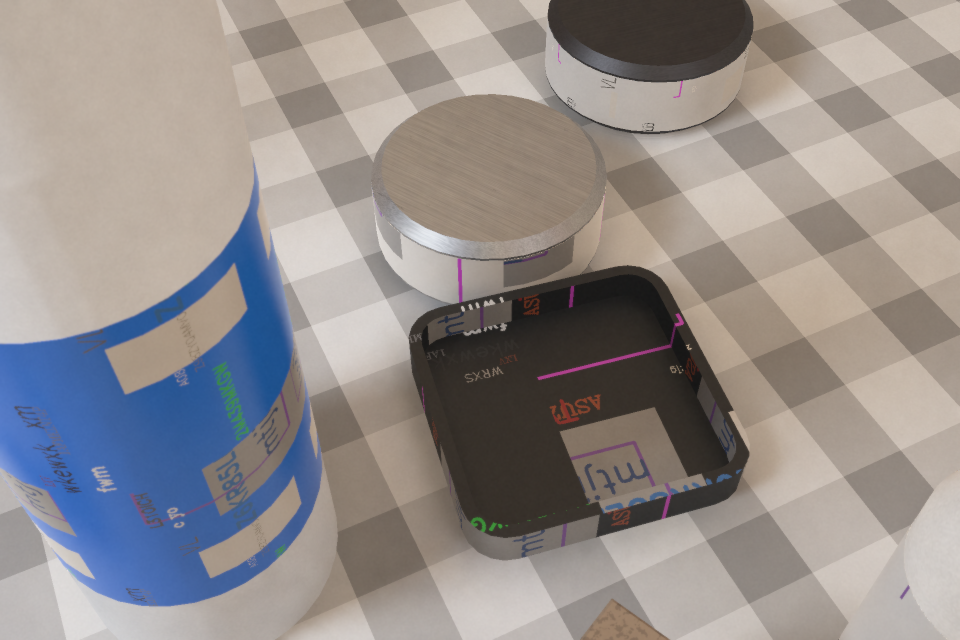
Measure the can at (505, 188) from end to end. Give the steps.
Actual size ≈ 8.4 cm
Edges: (375, 219), (605, 166)
Size in the image = √((605 − 375)² + (219 − 166)²) = 236 px
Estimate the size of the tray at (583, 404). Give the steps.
Actual size ≈ 9.4 cm
Edges: (435, 445), (711, 369)
Size in the image = √((711 − 435)² + (445 − 369)²) = 286 px
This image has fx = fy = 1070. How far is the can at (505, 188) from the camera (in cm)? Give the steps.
Distance from the camera = focal length × actual size ÷ size in the image = 1070 × 8.4 ÷ 236 = 38.1 cm
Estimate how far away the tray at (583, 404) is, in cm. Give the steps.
Distance from the camera = focal length × actual size ÷ size in the image = 1070 × 9.4 ÷ 286 = 35.2 cm
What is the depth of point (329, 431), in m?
0.354
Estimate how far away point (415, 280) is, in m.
0.383
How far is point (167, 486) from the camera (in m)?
0.232
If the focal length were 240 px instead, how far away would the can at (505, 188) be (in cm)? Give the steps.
Distance from the camera = focal length × actual size ÷ size in the image = 240 × 8.4 ÷ 236 = 8.5 cm
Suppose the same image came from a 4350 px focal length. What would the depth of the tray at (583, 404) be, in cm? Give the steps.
Distance from the camera = focal length × actual size ÷ size in the image = 4350 × 9.4 ÷ 286 = 143.0 cm
